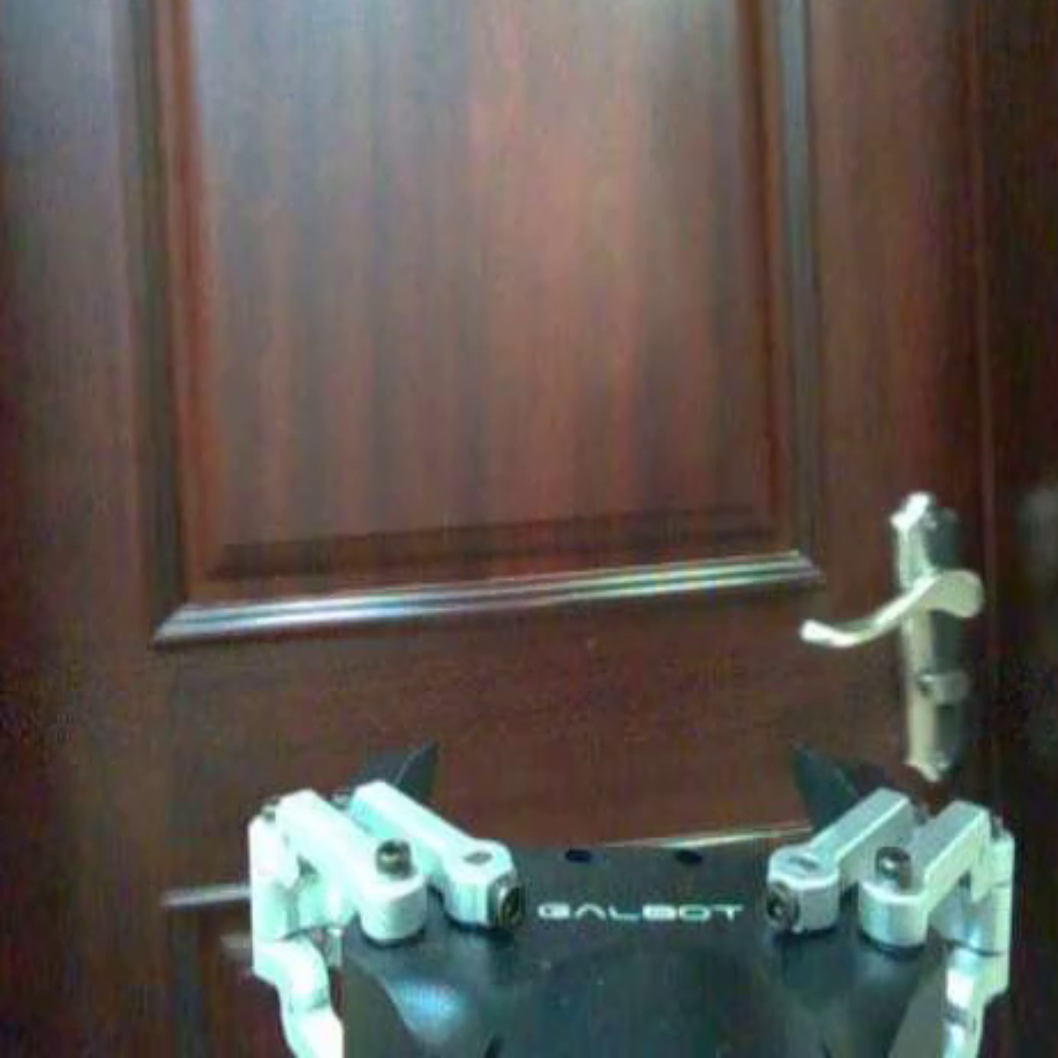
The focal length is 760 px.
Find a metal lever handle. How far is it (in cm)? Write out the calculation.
Position in the image: (944, 593)
Edge pixels: (802, 633), (980, 587)
Size in the image = sqrt((980 - 802)^2 + (633 - 587)^2) = 184 px
True size ≈ 12.3 cm
Distance from the camera = focal length * true size / size in the image = 760 * 12.3 / 184 = 50.8 cm
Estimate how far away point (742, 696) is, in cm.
53.3
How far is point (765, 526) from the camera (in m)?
0.54
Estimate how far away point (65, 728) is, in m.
0.51
